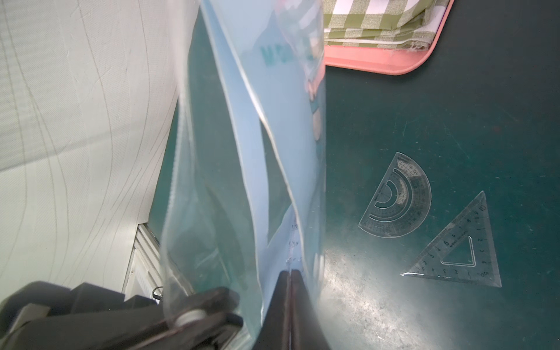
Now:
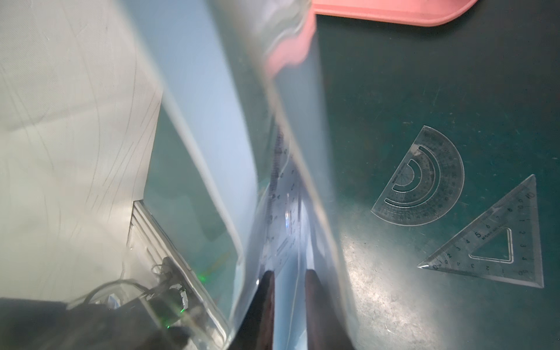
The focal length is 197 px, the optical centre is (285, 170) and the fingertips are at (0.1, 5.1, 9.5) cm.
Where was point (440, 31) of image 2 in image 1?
[403, 79]
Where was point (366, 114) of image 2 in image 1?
[350, 142]
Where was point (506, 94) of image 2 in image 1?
[456, 127]
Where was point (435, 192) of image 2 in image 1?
[409, 207]
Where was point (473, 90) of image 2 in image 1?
[432, 124]
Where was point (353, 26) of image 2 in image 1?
[337, 73]
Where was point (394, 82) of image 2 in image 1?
[371, 117]
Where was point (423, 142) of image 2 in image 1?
[397, 166]
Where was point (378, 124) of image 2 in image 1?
[360, 151]
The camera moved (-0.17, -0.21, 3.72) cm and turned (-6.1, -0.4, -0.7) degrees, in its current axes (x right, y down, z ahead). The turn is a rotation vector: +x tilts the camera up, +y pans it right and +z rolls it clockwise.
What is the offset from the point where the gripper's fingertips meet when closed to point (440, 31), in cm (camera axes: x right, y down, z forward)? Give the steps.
Match in image 1: (403, 79)
Lens distortion: small
Without the rotation = (403, 79) rotated by (6.1, 0.4, 0.7) degrees = (413, 53)
Shift in x = 413 - 440 = -27 px
Pixels from centre = 413 - 285 = 128 px
Depth = (focal length * move right - pixels from centre * move ahead) / shift = (197 * (-0.17) - 128 * 3.72) / (-27) = (-33.49 - 476.16) / (-27) = -509.65 / (-27) = 18.9 cm
Right of the camera: about 14.9 cm
Down from the camera: about -12.5 cm
Offset = (right, down, depth) - fingertips = (14.9, -12.5, 18.9) - (0.1, 5.1, 9.5) = (14.8, -17.6, 9.4) cm
Between the fingers? no
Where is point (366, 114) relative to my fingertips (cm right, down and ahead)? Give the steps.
Match in image 1: (350, 142)
Lens distortion: small
Without the rotation = (350, 142) rotated by (6.1, 0.4, 0.7) degrees = (353, 121)
Shift in x = 353 - 366 = -13 px
Pixels from centre = 353 - 285 = 68 px
Depth = (focal length * move right - pixels from centre * move ahead) / shift = (197 * (-0.17) - 68 * 3.72) / (-13) = (-33.49 - 252.96) / (-13) = -286.45 / (-13) = 22.0 cm
Right of the camera: about 9.0 cm
Down from the camera: about -5.9 cm
Offset = (right, down, depth) - fingertips = (9.0, -5.9, 22.0) - (0.1, 5.1, 9.5) = (8.9, -11.0, 12.5) cm
Between the fingers? no
